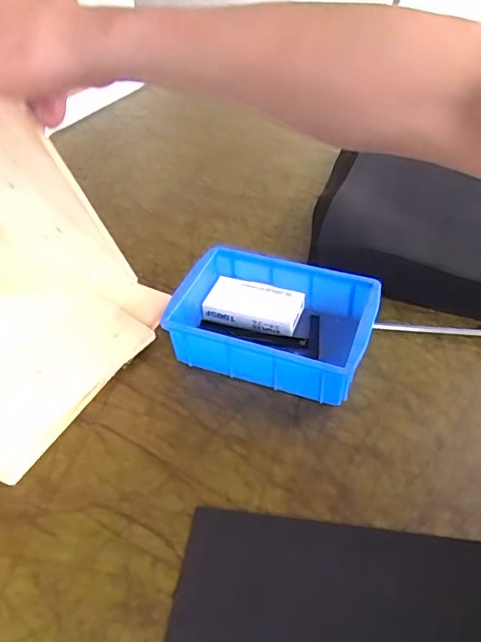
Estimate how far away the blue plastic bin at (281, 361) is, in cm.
55.1
